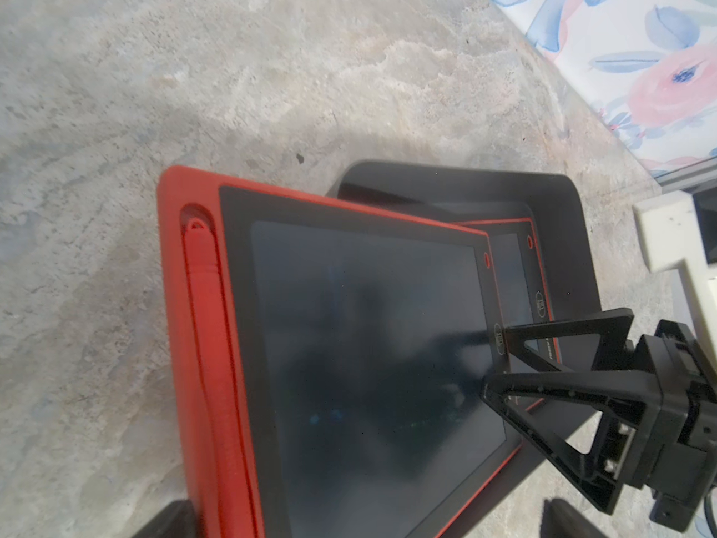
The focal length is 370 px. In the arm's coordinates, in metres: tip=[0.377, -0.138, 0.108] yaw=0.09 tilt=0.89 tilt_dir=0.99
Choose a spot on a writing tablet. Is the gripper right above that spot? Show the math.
Writing tablet: at (317, 487)
Spot straight below the gripper: (314, 489)
Offset right in the image ≈ 0.002 m
Offset up in the image ≈ 0.000 m
Image right, in the arm's axes = (cos(yaw), sin(yaw)) = (cos(0.09), sin(0.09)) = (0.996, 0.090)
Image up, in the arm's axes = (-sin(yaw), cos(yaw)) = (-0.090, 0.996)
Move = offset right × image right + offset up × image up = 0.002 × (0.996, 0.090) + 0.000 × (-0.090, 0.996) = (0.002, 0.000) m
New position = tip + move = (0.377, -0.138) + (0.002, 0.000) = (0.379, -0.138) m
Distance to move = √(0.002² + 0.000²) = 0.002 m
Lined up (within 0.02 m)? 0.002 < 0.02, so yes
